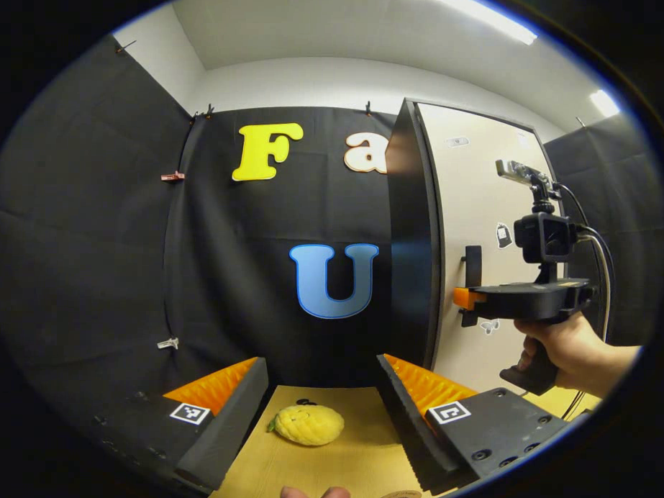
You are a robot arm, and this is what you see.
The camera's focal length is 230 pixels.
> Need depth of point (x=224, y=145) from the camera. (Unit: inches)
30.1 inches
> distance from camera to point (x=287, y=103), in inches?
32.5 inches
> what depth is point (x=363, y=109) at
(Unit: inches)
34.1 inches
